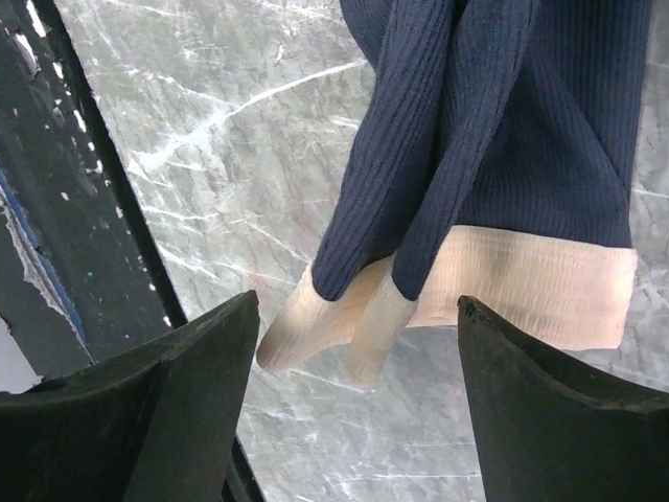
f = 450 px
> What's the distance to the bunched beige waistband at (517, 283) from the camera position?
~15.3 cm
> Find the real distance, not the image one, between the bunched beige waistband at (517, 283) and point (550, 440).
~9.2 cm
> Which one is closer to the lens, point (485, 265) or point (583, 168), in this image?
Point (583, 168)
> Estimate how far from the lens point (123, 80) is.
~19.4 cm
